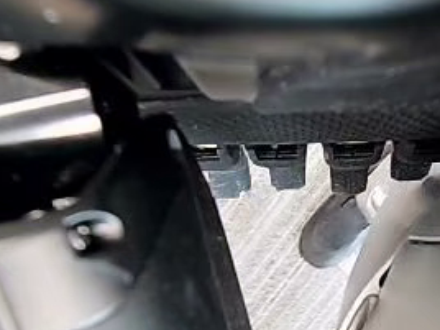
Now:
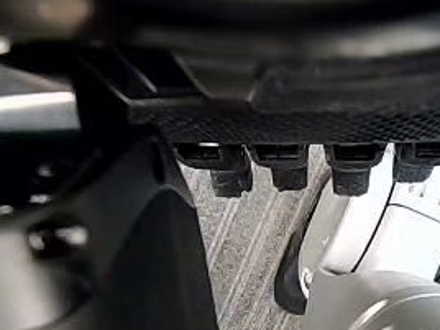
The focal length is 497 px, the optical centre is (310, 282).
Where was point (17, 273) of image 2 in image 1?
moved
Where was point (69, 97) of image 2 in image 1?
moved
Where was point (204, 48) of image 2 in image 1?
on the gripper
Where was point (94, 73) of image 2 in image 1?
on the gripper
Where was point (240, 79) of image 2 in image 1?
on the gripper
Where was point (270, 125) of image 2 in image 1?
on the gripper
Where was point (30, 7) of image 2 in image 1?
on the gripper
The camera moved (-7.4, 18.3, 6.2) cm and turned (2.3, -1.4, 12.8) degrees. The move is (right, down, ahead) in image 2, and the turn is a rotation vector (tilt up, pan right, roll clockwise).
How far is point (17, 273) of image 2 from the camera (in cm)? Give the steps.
Same point in image 1: it moved, so can't triangulate
Depth ≈ 4.2 cm
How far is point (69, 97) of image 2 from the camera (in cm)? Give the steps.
Same point in image 1: it moved, so can't triangulate
Depth ≈ 5.0 cm
